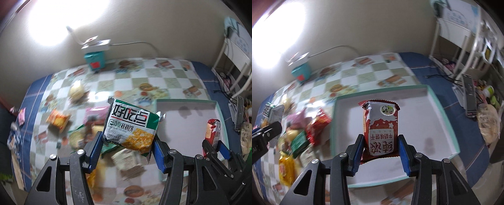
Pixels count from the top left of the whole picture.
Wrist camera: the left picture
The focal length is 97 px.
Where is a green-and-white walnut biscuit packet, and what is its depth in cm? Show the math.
Location: (130, 123)
Endpoints: (106, 118), (154, 136)
Size in the image = sqrt((154 - 106)**2 + (136 - 118)**2) = 51 px
Actual size ~ 5.7 cm
Distance = focal length * actual size / size in the image = 97 * 5.7 / 51 = 10.8 cm
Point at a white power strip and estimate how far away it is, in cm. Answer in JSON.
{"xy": [97, 43], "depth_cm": 31.7}
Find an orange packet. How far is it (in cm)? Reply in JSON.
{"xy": [57, 120], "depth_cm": 25.9}
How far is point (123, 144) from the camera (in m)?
0.097
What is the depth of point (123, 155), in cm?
22.0
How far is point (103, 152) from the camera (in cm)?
22.1
